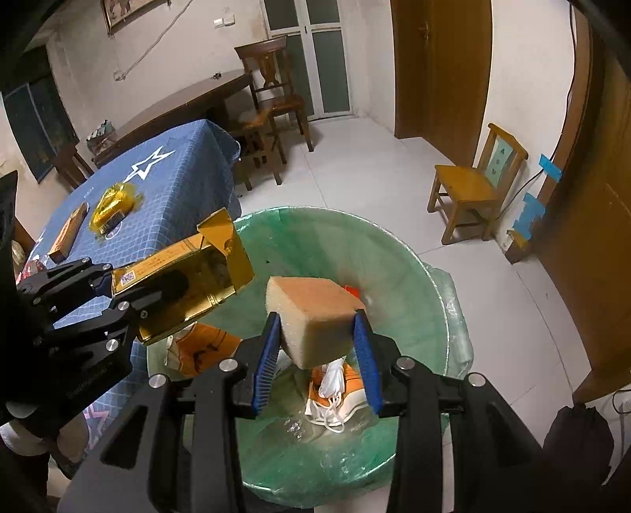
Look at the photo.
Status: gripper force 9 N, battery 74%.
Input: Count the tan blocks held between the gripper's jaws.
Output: Just one.
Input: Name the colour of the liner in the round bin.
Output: The liner is a translucent green.
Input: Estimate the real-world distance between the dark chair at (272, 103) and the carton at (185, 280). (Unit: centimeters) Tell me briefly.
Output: Somewhere around 187.7 centimetres.
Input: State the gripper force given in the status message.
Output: The gripper force is 9 N.
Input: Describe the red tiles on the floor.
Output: The floor tiles are white, not red.
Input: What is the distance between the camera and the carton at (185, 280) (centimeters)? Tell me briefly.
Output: Roughly 12.5 centimetres from the viewpoint.
